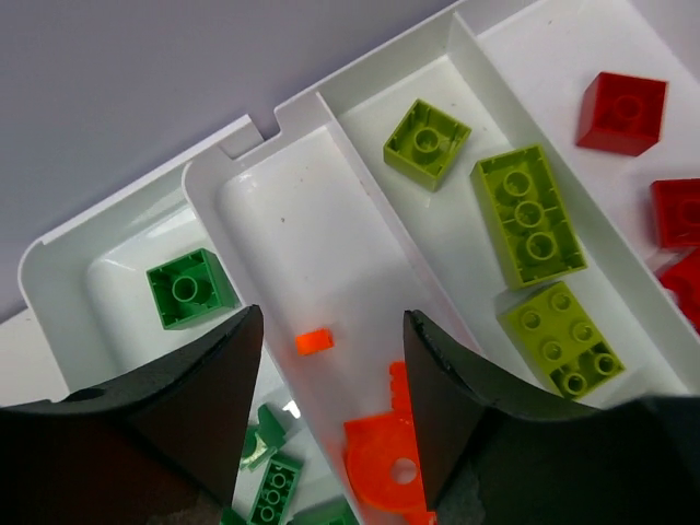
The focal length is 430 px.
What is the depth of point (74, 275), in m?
0.230
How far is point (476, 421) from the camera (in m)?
0.067
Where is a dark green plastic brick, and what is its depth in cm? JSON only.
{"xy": [190, 287], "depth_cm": 22.1}
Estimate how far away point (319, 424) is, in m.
0.201
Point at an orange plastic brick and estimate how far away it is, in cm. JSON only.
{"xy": [314, 341], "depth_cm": 21.2}
